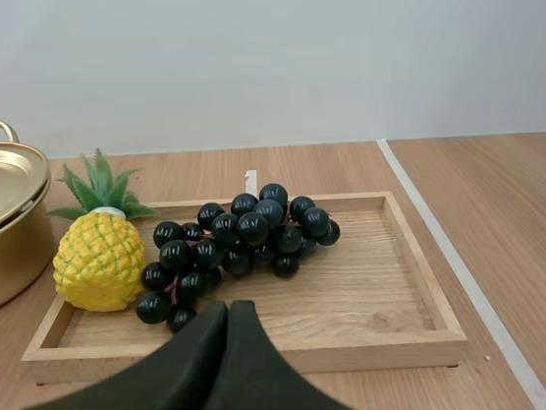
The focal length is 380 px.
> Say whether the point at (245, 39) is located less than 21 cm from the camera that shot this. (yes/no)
no
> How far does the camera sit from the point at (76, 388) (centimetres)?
22.8 cm
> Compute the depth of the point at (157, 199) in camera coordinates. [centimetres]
39.7 cm
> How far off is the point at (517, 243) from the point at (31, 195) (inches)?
15.1 in
